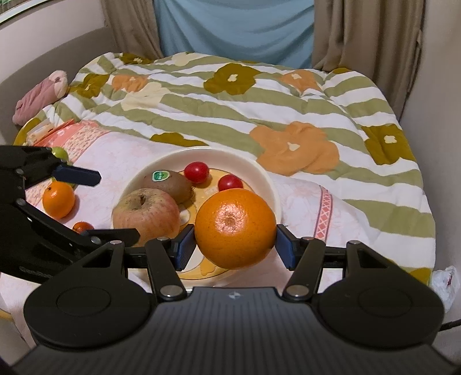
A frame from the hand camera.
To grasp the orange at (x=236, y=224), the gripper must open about 5.1 cm.
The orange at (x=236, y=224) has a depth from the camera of 12.0 cm.
